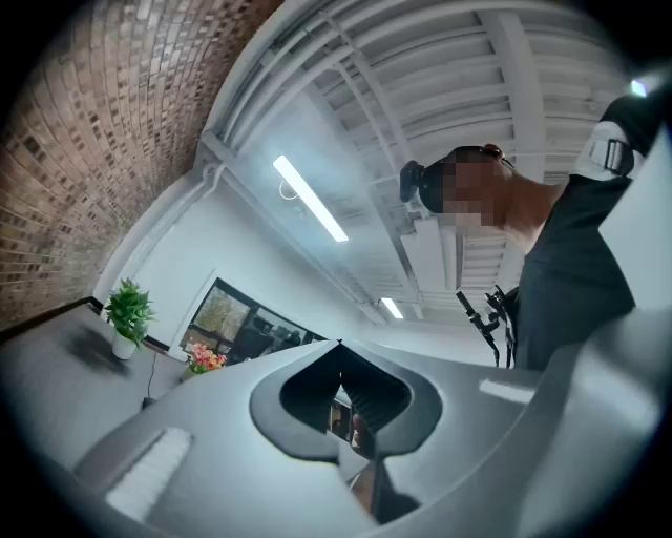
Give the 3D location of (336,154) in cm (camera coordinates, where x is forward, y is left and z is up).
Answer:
(140.0, 0.5, 111.5)

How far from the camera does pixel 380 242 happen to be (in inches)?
99.28

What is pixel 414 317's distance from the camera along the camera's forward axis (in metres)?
4.149

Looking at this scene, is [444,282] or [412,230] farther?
[444,282]

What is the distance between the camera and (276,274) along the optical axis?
2.917m

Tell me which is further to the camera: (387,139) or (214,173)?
(214,173)

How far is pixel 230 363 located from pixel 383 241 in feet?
8.689

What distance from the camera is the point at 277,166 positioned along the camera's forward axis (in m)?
1.359

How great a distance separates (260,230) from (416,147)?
8.650 feet

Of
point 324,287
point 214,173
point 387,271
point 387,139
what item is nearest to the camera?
point 387,139

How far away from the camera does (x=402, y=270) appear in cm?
263.6

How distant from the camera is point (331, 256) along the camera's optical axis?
3.163 m

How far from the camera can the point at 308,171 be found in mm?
1927

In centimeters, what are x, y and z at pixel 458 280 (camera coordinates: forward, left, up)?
(225.1, -200.5, -22.8)

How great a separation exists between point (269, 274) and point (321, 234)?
4.022ft

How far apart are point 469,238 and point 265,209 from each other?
295.4 centimetres

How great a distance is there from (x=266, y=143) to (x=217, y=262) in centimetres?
185.7

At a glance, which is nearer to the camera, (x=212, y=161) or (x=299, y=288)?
(x=212, y=161)

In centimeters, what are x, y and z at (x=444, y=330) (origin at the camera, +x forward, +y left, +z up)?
(356.1, -284.2, -169.9)

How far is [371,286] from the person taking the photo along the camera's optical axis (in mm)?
3911

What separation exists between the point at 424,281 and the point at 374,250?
42.03 inches

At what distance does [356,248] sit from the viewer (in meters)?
2.906

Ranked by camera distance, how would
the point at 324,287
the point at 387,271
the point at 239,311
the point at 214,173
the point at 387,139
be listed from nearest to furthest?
the point at 387,139
the point at 214,173
the point at 239,311
the point at 387,271
the point at 324,287
